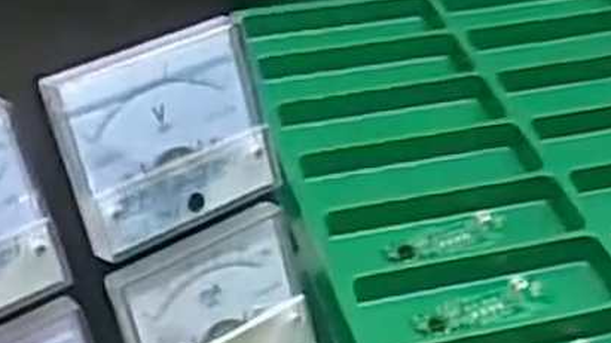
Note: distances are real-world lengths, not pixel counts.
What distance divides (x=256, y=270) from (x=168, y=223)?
0.144 feet

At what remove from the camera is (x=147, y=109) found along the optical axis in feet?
0.991

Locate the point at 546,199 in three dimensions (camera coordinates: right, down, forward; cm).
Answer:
(11.1, 1.3, 45.7)

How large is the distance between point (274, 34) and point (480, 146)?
136 mm

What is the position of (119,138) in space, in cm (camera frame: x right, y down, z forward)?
(-5.6, -1.0, 29.8)

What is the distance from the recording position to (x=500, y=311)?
0.401 meters

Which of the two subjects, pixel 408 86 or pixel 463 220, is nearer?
pixel 463 220

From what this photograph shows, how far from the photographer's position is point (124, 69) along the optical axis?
0.297 m

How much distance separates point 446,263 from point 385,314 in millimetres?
41

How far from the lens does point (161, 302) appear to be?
1.038ft

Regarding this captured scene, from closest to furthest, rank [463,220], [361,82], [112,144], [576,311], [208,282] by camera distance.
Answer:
[112,144], [208,282], [576,311], [463,220], [361,82]

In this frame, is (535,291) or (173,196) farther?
(535,291)

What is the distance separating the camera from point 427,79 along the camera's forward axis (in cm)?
52.1

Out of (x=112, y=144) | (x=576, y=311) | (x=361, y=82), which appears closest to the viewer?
(x=112, y=144)

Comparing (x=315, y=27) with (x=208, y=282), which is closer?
(x=208, y=282)

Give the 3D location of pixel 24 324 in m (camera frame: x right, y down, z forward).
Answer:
(-0.083, 0.045, 0.291)

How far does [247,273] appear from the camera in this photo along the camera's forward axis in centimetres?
33.4

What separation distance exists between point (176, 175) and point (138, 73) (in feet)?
0.108

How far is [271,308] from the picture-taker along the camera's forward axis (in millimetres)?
340

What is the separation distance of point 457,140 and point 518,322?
122 mm

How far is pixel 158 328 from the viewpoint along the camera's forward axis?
0.317 m

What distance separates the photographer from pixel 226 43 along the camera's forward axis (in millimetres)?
314

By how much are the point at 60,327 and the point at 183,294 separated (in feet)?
0.140
